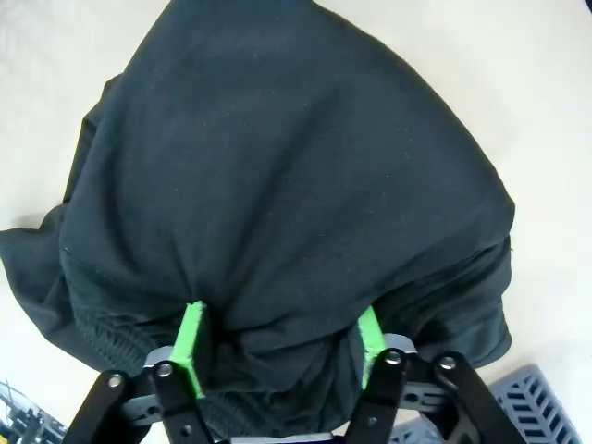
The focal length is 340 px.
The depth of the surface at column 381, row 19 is 112 mm.
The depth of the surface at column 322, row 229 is 106 mm.
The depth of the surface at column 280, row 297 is 115 mm.
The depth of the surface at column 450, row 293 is 115 mm.
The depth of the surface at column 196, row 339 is 105 mm.
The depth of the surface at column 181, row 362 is 95 mm.
